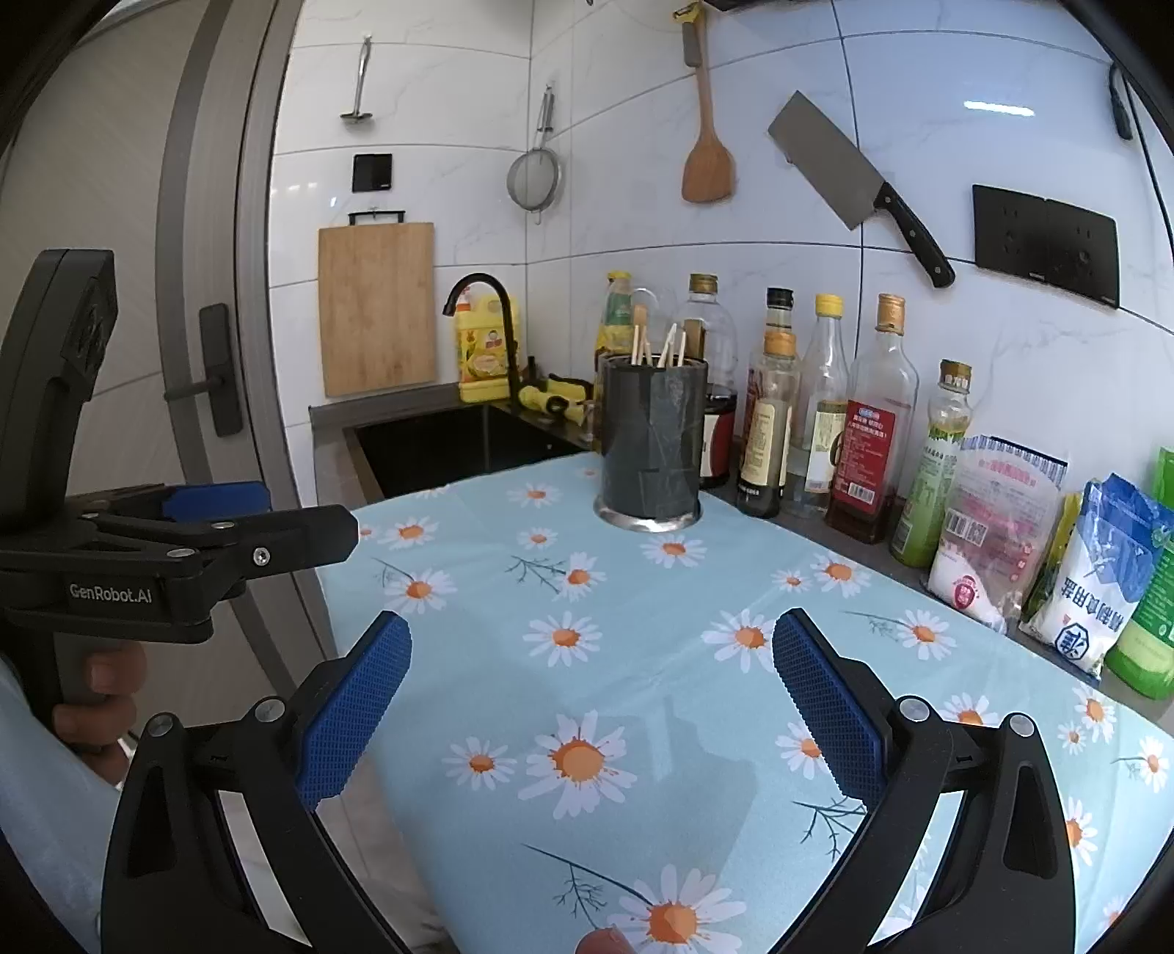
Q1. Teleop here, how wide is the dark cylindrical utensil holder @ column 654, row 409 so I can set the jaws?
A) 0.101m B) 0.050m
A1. A

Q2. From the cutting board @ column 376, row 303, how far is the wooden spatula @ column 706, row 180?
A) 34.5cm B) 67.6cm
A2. B

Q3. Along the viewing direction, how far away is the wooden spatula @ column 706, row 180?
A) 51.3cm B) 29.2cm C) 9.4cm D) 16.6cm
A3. A

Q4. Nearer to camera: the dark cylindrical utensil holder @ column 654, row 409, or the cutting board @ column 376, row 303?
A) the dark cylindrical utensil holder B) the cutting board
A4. A

